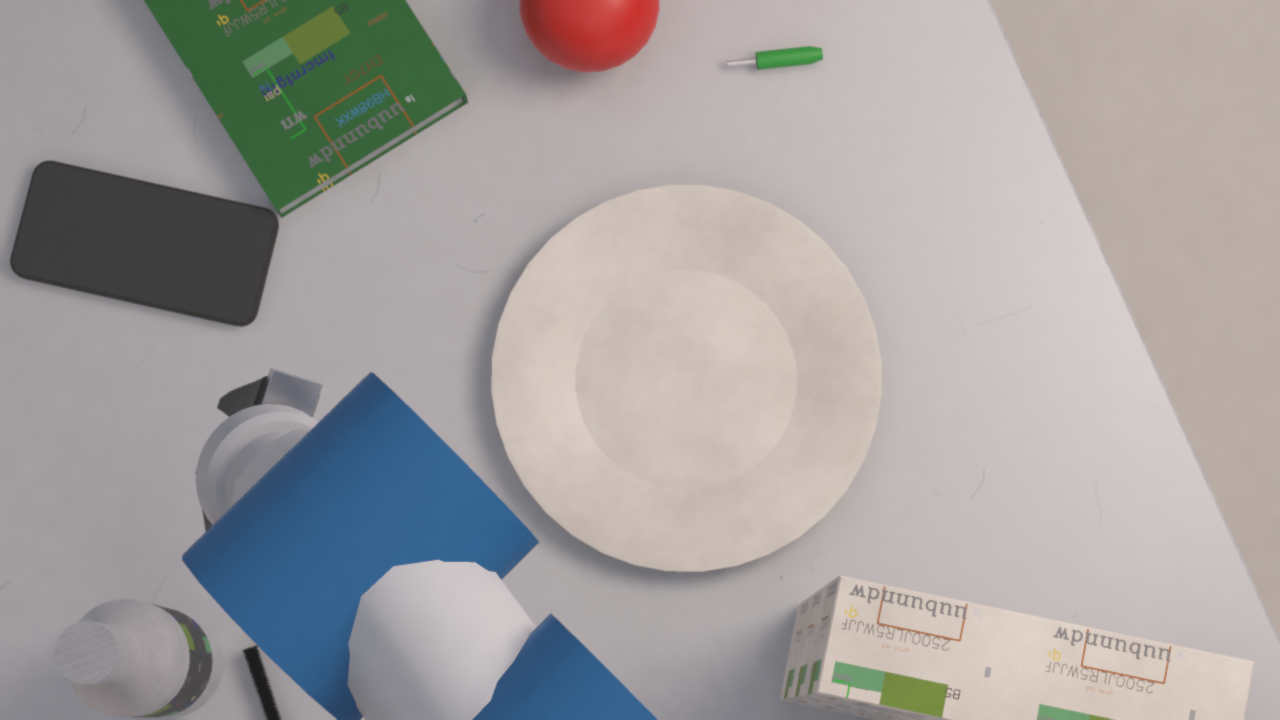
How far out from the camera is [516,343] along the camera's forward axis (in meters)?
1.48

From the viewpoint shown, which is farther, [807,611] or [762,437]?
[762,437]

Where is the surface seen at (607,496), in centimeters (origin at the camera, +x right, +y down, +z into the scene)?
(-1.8, 7.7, 146.9)

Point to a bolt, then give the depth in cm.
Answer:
(261, 683), 145.2 cm

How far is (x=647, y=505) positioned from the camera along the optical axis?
1.47 meters

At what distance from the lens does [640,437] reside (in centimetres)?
148.0

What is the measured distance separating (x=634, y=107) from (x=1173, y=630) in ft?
1.41

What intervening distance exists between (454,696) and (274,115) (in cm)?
63.1

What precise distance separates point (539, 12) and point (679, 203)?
5.33 inches

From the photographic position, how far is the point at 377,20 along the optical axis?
4.908ft

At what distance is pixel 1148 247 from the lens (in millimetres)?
2154

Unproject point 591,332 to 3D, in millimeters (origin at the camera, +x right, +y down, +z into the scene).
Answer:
(-28, -16, 1489)

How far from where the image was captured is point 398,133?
1.49 metres

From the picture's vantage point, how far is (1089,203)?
215.9cm

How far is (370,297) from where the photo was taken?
4.904ft

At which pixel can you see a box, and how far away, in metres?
(991, 664), 1.181 metres

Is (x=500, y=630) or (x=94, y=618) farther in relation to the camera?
(x=94, y=618)

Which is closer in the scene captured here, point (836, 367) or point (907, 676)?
point (907, 676)

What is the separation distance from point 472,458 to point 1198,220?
89.4cm
